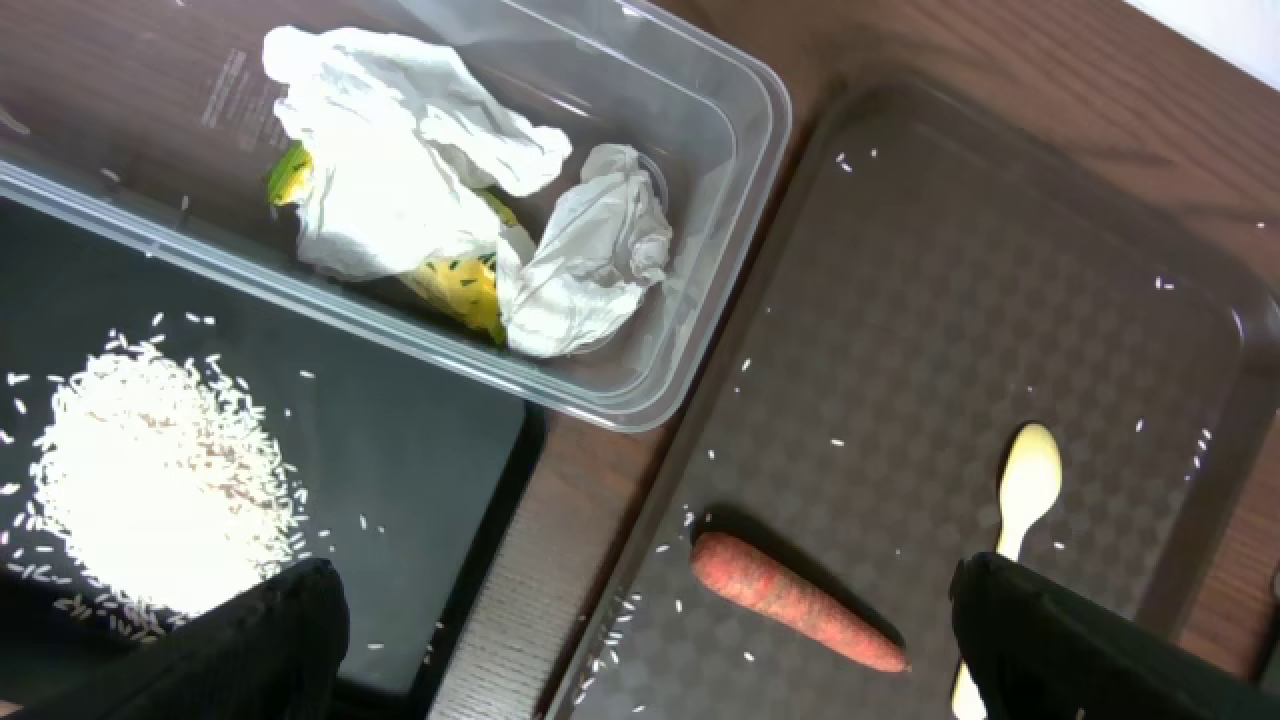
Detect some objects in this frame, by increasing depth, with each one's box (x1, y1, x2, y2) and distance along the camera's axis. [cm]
- crumpled white tissue: [262, 26, 572, 280]; 24.3 cm
- crumpled white tissue: [496, 144, 672, 358]; 26.7 cm
- clear plastic container: [0, 0, 792, 430]; 27.3 cm
- yellow food wrapper: [268, 142, 314, 206]; 27.3 cm
- white rice pile: [32, 336, 302, 616]; 27.8 cm
- yellow food wrapper: [398, 190, 518, 346]; 28.3 cm
- black tray: [0, 198, 544, 716]; 29.5 cm
- orange carrot: [692, 532, 910, 672]; 31.4 cm
- dark brown baking tray: [548, 78, 1280, 718]; 33.0 cm
- cream plastic spoon: [952, 424, 1062, 720]; 34.3 cm

